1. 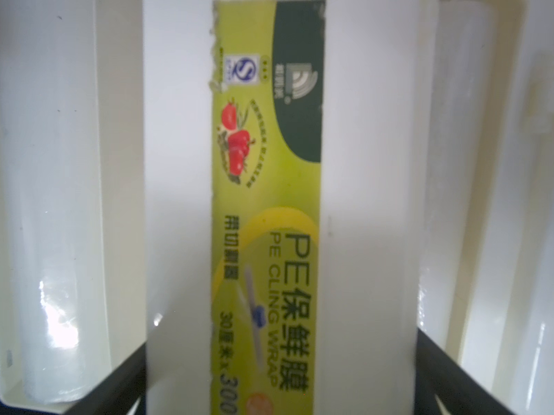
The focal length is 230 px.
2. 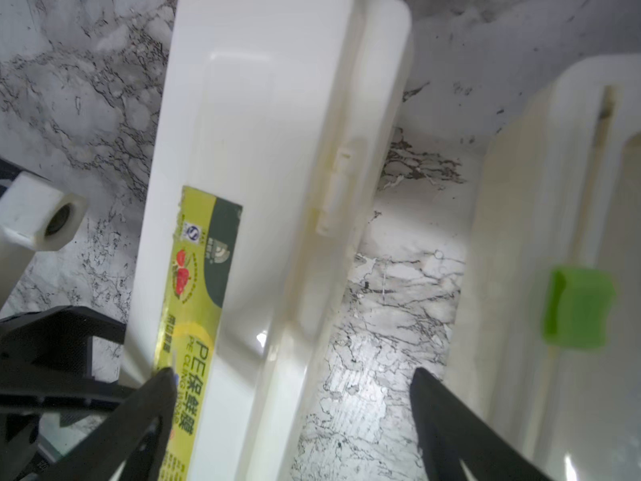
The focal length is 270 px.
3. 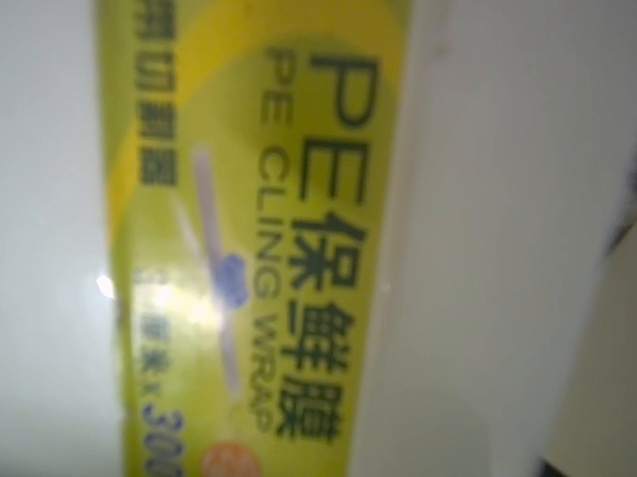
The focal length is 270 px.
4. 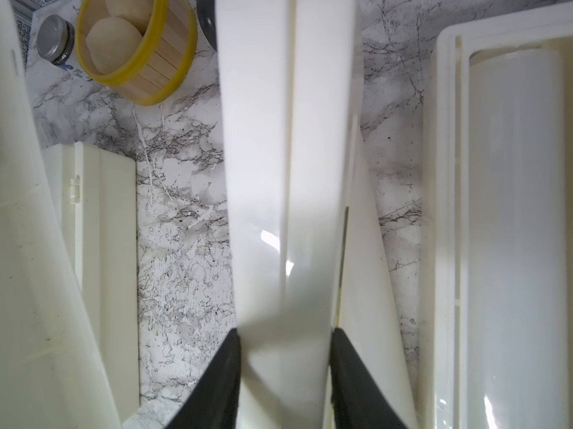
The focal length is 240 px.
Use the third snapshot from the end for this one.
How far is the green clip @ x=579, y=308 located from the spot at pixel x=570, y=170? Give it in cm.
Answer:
3.8 cm
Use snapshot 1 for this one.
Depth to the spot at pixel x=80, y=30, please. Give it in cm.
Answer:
12.5 cm
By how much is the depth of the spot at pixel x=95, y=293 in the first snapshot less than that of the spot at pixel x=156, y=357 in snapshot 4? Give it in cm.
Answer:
18.0 cm
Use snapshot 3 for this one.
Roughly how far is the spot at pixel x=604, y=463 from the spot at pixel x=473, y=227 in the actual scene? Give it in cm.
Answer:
13.2 cm
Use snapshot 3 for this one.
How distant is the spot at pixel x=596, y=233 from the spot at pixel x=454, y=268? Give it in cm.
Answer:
6.0 cm
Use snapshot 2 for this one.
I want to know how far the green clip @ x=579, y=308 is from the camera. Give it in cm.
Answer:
8.6 cm
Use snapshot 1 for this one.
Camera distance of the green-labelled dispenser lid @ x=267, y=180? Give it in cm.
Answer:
5.9 cm
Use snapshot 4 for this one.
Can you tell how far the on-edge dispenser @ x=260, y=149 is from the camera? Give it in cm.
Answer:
5.9 cm
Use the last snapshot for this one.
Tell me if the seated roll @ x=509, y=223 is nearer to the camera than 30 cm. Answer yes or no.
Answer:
yes
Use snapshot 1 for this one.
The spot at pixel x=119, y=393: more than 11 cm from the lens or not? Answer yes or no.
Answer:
no
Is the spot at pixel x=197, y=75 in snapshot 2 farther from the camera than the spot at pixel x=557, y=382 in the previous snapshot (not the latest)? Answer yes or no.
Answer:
no
